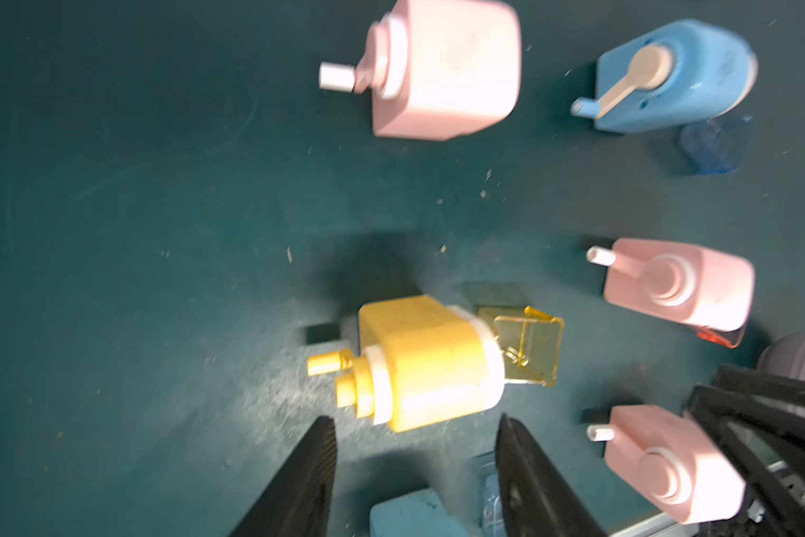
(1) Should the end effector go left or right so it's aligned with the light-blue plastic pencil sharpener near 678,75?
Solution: Right, as far as I can tell.
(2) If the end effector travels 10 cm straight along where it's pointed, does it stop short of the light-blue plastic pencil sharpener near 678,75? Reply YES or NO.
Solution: YES
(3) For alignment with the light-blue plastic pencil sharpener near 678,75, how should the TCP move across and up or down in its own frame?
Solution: It's 17.1 cm right and 7.4 cm up in the gripper's frame.
